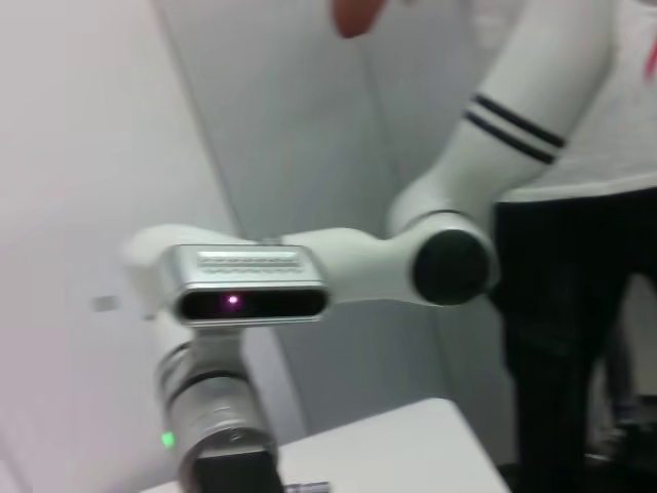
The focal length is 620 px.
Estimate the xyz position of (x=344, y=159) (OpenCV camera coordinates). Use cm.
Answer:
(3.9, -15.4, 107.0)

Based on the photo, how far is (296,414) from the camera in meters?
0.99

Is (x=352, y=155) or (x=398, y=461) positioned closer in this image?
(x=398, y=461)

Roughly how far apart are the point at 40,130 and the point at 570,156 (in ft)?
2.23

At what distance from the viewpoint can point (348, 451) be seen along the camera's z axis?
2.584ft

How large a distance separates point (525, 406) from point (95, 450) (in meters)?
0.67

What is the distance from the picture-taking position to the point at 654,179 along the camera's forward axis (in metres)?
0.82

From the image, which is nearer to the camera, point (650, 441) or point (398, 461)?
point (398, 461)

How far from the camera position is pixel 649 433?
51.32 inches

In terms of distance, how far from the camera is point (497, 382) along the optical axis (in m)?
1.24

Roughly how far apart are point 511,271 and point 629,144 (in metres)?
0.25

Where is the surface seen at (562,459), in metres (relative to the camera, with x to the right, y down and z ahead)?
(0.400, 0.350, 1.050)

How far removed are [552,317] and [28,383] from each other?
745 mm

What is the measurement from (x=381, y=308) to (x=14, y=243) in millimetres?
586

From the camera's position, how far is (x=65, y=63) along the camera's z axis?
0.76 meters

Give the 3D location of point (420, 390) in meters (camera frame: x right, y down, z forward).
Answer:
(0.185, 0.265, 1.172)

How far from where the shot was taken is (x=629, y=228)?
34.54 inches

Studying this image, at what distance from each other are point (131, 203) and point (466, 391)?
0.74m

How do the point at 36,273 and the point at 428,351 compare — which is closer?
the point at 36,273

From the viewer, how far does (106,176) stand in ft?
2.65

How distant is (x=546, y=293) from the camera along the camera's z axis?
37.16 inches
